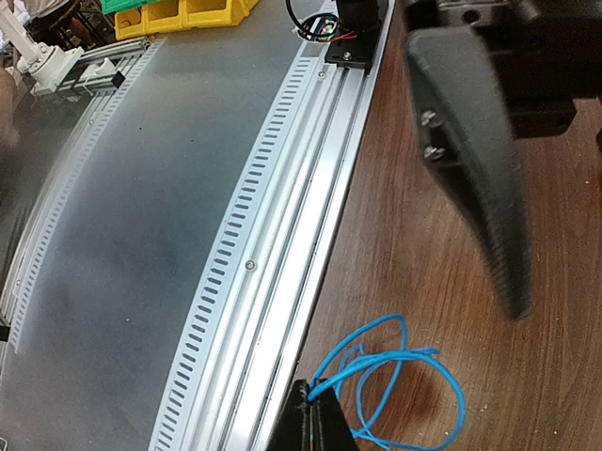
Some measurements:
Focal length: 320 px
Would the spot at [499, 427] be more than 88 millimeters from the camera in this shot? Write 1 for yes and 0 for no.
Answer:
1
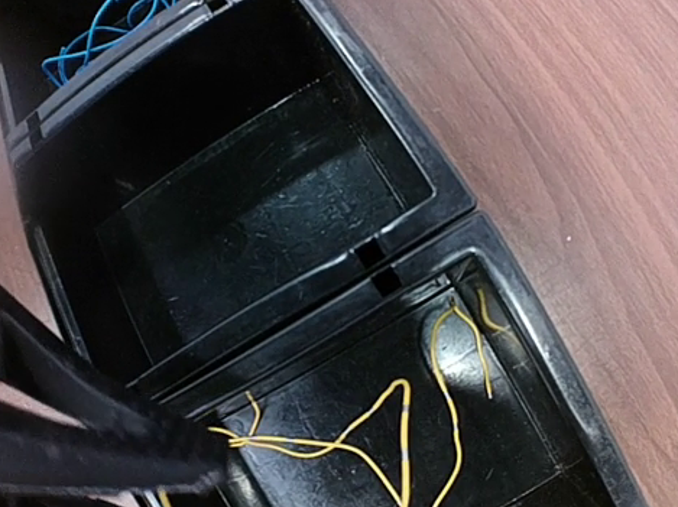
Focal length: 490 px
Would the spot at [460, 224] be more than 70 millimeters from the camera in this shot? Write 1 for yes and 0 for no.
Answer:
1
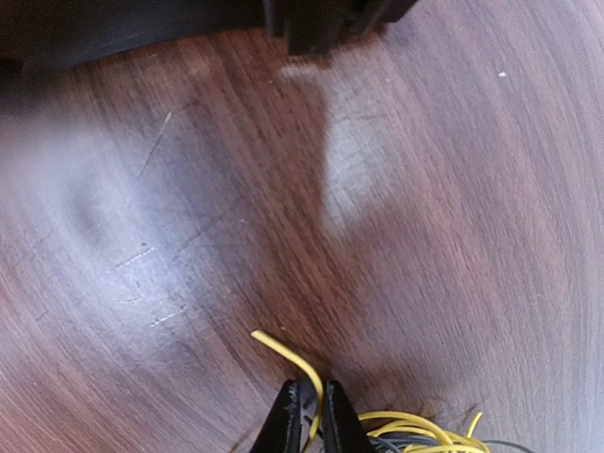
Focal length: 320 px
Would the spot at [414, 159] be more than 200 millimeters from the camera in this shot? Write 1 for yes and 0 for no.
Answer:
0
